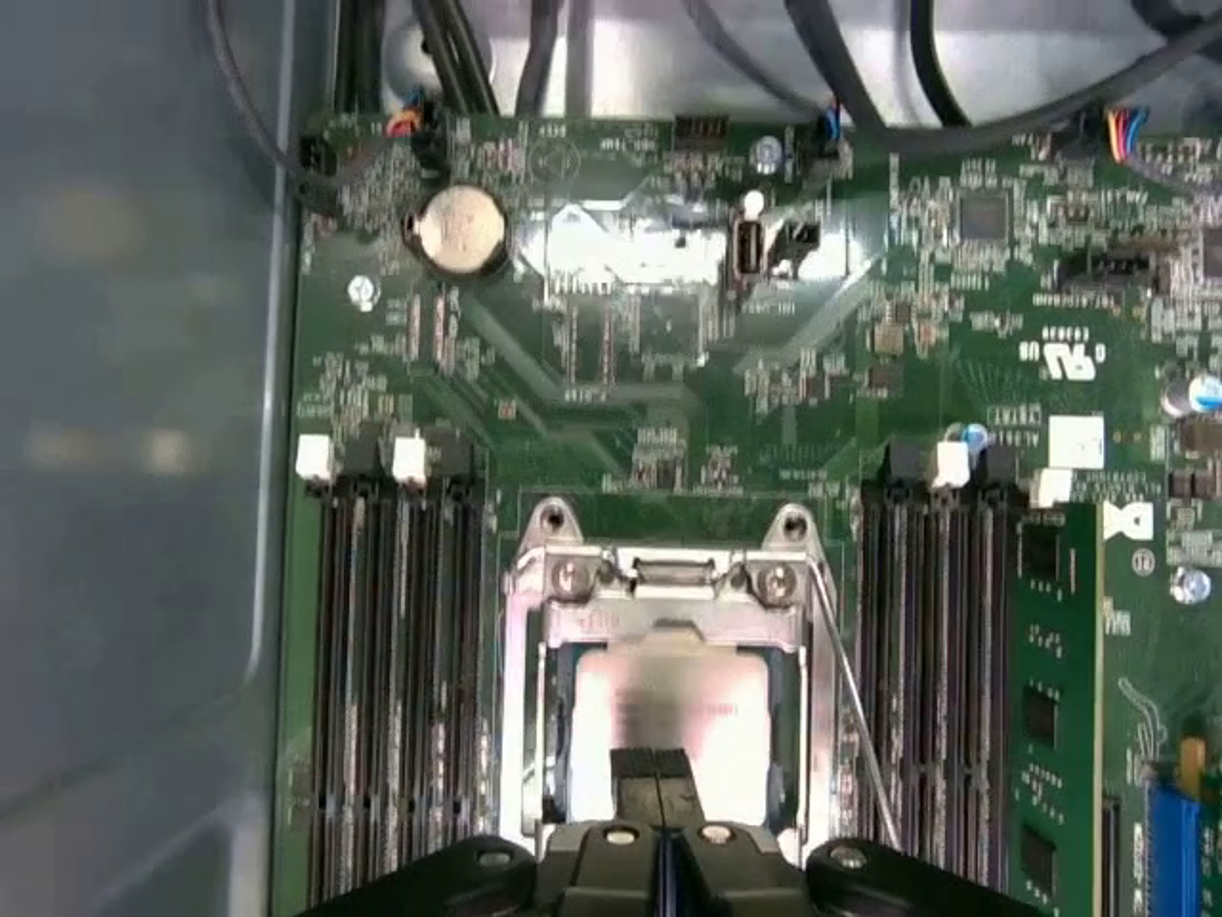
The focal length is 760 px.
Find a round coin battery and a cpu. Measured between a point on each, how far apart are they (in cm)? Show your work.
Round coin battery: at (461, 230), depth ≈ 17.3 cm
Cpu: at (659, 698), depth ≈ 16.6 cm
Difference in the image plane ≈ 11.4 cm
Depth difference = 17.3 − 16.6 = 0.7 cm
Distance = √(difference in the image plane² + depth difference²) = √(11.4² + 0.7²) = 11.4 cm
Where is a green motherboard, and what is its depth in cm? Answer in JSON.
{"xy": [650, 383], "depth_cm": 17.8}
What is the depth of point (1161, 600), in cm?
17.4
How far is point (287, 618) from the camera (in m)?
0.17
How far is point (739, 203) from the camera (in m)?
0.18
